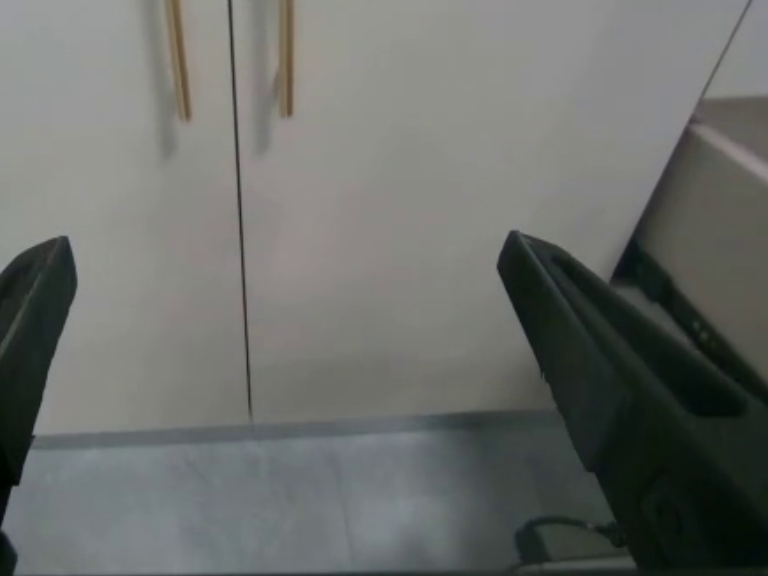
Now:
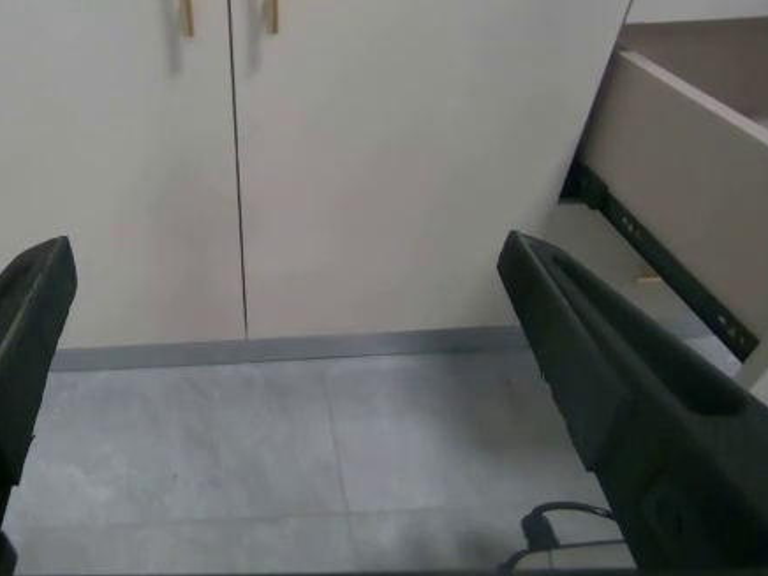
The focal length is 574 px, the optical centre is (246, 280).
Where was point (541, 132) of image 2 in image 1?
[594, 215]
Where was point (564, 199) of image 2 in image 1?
[616, 280]
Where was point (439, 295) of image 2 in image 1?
[466, 377]
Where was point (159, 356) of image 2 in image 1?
[154, 433]
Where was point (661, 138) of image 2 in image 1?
[747, 238]
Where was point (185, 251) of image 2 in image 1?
[182, 339]
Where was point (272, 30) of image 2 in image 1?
[285, 113]
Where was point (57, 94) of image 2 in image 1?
[29, 180]
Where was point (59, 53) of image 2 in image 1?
[30, 136]
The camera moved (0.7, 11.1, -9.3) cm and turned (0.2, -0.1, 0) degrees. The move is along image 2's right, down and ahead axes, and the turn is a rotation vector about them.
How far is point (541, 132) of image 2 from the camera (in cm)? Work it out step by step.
Match in image 1: (594, 215)
Lens distortion: small
Corrected for the turn = (594, 215) rotated by (-0.2, 0.1, 0) degrees = (595, 217)
Parallax in y = 217 - 132 = 85 px
Pixels from centre = 217 - 280 = -63 px
Depth = (focal length * move down - pixels from centre * move ahead) / parallax = (574 * 11.1 - (-63) * (-9.3)) / 85 = (6371.4 - 585.9) / 85 = 5785.5 / 85 = 68.1 cm
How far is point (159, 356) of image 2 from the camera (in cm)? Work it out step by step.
Match in image 1: (154, 433)
Lens distortion: small
Corrected for the turn = (154, 433) rotated by (-0.2, 0.1, 0) degrees = (155, 435)
Parallax in y = 435 - 356 = 79 px
Pixels from centre = 435 - 280 = 155 px
Depth = (focal length * move down - pixels from centre * move ahead) / parallax = (574 * 11.1 - 155 * (-9.3)) / 79 = (6371.4 - (-1441.5)) / 79 = 7812.9 / 79 = 98.9 cm
